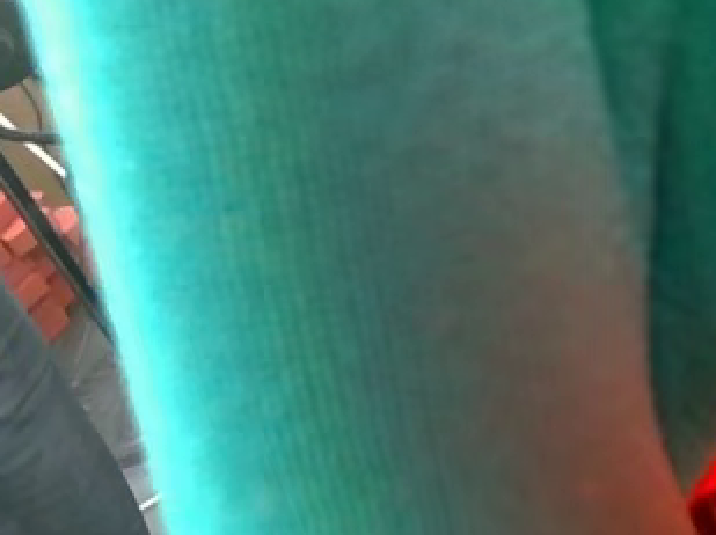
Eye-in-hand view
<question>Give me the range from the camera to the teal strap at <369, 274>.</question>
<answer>About 48 millimeters.</answer>
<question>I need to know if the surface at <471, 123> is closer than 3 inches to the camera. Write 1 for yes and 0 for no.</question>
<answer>1</answer>
